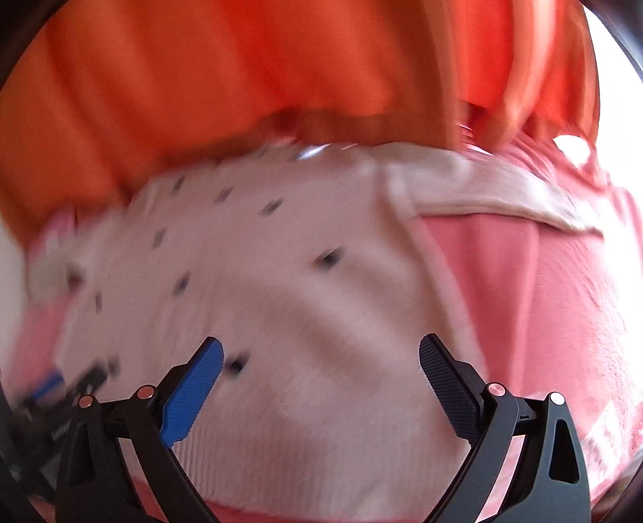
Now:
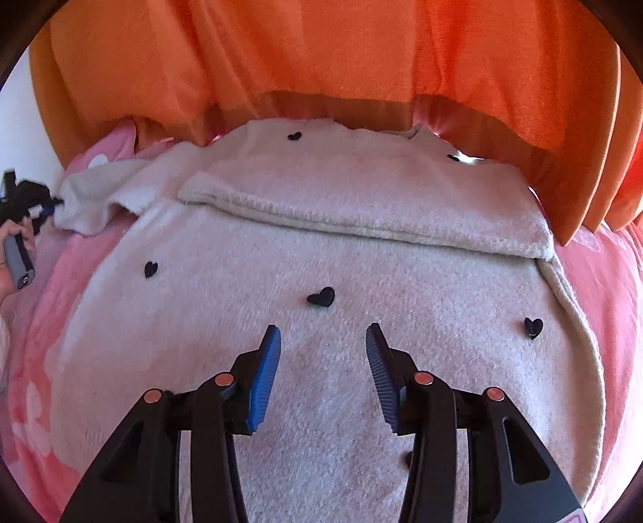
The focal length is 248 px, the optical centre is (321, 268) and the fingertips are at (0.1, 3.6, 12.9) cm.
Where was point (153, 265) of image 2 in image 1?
[99, 301]
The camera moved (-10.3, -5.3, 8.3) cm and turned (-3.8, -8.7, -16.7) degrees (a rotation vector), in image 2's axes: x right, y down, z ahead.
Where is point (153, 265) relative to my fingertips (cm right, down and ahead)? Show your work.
Same point in image 1: (99, 301)
Lens distortion: too large to triangulate
Depth by eye: about 18.1 cm
Right of the camera: about -14.8 cm
Down from the camera: about -0.3 cm
From the fingertips = (right, down, depth) - fingertips = (-14.8, -0.3, 18.1) - (0.1, 3.6, 12.9) = (-14.9, -3.9, 5.2) cm
Would closing now pinch that exact spot? no
